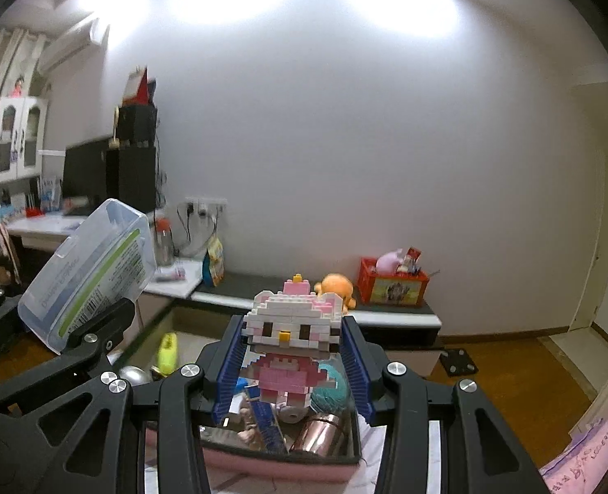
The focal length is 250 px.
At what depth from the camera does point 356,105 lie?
1.096 meters

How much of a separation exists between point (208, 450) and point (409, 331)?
3.435 ft

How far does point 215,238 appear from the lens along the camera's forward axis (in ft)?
4.043

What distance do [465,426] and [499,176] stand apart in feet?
5.520

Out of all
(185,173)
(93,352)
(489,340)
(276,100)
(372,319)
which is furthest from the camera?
(489,340)

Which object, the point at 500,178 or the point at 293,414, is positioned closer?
the point at 293,414

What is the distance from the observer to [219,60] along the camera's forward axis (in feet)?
3.342

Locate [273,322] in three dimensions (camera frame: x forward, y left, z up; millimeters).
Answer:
(99, 12, -31)

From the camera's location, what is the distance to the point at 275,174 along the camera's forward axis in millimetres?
1200

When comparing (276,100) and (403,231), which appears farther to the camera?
(403,231)

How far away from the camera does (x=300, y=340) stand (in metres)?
0.095

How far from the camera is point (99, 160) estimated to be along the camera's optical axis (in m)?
0.998

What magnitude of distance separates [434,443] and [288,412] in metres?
0.180

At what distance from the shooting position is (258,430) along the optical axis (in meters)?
0.185

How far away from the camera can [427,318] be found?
1042 millimetres

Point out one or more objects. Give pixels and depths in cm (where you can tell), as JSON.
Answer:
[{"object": "pink-walled tray", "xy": [280, 468], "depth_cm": 15.8}, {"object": "copper cylinder", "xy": [321, 429], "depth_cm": 19.1}, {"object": "yellow toy", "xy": [167, 349], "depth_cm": 27.5}, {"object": "orange plush", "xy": [335, 290]}]

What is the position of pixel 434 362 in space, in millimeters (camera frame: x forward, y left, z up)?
(1042, -660, -560)

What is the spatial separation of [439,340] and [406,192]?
76.9cm
